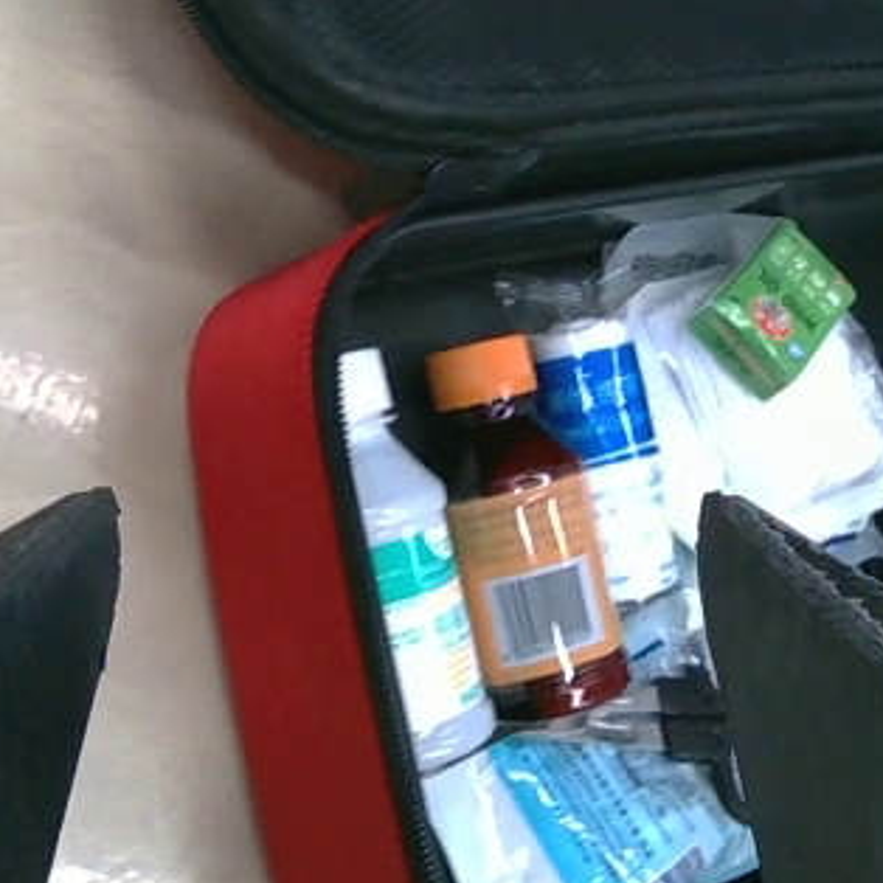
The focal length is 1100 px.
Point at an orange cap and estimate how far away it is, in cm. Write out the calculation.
Position in the image: (493, 369)
Edge pixels: (432, 384), (531, 361)
Size in pixels = √((531 − 432)² + (384 − 361)²) = 102 px
True size ≈ 2.7 cm
Depth = focal length × true size ÷ size in pixels = 1100 × 2.7 ÷ 102 = 29.1 cm
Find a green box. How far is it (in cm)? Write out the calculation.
Position in the image: (780, 302)
Edge pixels: (736, 274), (814, 347)
Size in pixels = √((814 − 736)² + (347 − 274)²) = 107 px
True size ≈ 3.4 cm
Depth = focal length × true size ÷ size in pixels = 1100 × 3.4 ÷ 107 = 35.0 cm
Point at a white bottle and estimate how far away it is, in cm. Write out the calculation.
Position in the image: (451, 710)
Edge pixels: (369, 350), (459, 756)
Size in pixels = √((459 − 369)² + (756 − 350)²) = 416 px
True size ≈ 10.0 cm
Depth = focal length × true size ÷ size in pixels = 1100 × 10.0 ÷ 416 = 26.4 cm
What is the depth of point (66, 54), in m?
0.281
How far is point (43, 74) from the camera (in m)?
0.277
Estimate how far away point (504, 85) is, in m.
0.254
